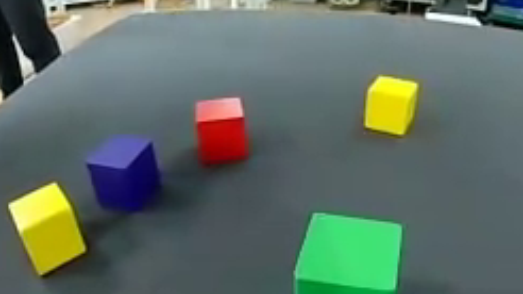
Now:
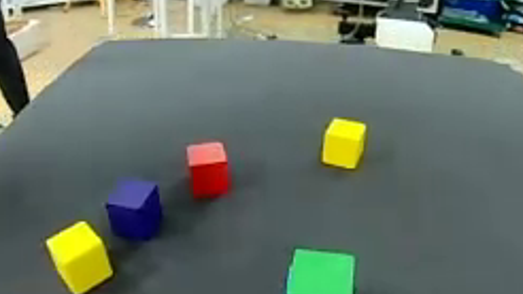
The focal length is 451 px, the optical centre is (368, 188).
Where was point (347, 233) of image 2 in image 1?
[394, 208]
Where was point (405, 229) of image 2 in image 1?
[468, 205]
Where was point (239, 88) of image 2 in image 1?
[271, 53]
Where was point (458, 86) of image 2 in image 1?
[520, 58]
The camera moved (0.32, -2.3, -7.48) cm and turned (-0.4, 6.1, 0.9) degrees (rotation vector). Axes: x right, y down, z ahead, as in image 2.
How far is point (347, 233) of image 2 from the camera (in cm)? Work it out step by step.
Match in image 1: (394, 208)
Lens distortion: small
With the camera's turn undone = (394, 208) rotated by (0.4, -6.1, -0.9) degrees = (346, 205)
Parallax in y = 205 − 233 = -28 px
Pixels from centre = 205 − 188 = 17 px
Depth = (focal length × move down − pixels from centre × move ahead) / parallax = (451 × (-2.3) − 17 × (-7.48)) / (-28) = (-1037.3 − (-127.16)) / (-28) = -910.14 / (-28) = 32.5 cm
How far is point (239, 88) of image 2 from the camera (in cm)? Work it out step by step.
Match in image 1: (271, 53)
Lens distortion: too large to triangulate
Estimated depth ≈ 50.1 cm
